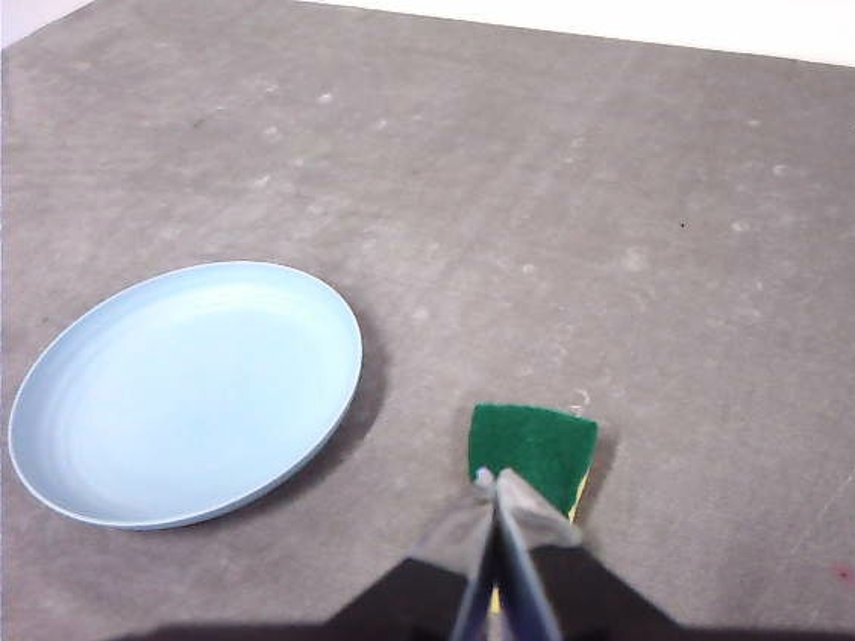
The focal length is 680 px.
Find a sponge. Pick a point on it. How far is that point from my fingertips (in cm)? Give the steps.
Where the fingertips would meet: at (496, 493), depth ≈ 13.4 cm
Sponge: at (531, 443), depth ≈ 34.4 cm
Ahead = object depth - fingertip depth = 34.4 - 13.4 = 21.0 cm
Right of the fingertips ≈ 1.7 cm
Down from the fingertips ≈ 1.5 cm
Distance = √(ahead² + right² + down²) = √(21.0² + 1.7² + 1.5²) = 21.1 cm
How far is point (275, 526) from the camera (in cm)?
36.0
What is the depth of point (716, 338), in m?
0.430
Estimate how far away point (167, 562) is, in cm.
35.0
